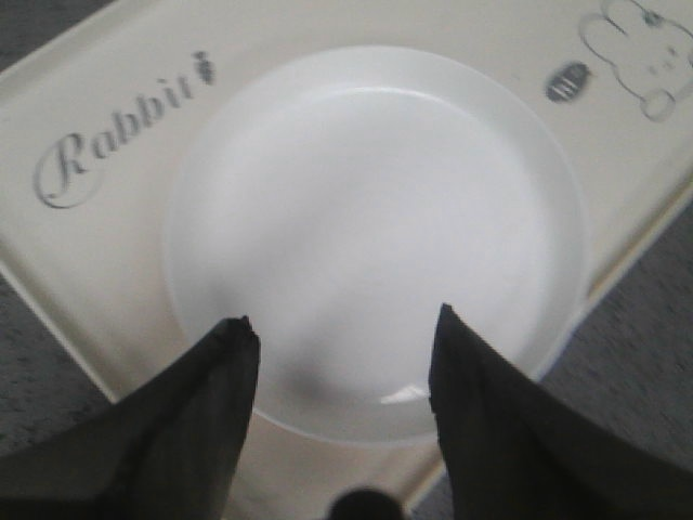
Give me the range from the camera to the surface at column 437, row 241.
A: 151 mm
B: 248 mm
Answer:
B
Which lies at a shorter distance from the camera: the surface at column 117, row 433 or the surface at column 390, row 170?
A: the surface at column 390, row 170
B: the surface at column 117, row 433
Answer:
B
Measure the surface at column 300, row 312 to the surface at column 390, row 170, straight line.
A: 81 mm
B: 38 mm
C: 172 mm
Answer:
A
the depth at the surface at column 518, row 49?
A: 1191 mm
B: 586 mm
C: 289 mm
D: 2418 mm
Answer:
C
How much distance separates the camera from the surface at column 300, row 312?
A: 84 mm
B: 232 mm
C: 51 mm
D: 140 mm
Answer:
B
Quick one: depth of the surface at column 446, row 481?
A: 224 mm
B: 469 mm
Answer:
A
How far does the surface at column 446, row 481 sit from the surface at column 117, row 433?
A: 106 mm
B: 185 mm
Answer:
B
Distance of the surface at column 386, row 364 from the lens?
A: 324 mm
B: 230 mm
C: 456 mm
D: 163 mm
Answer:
B
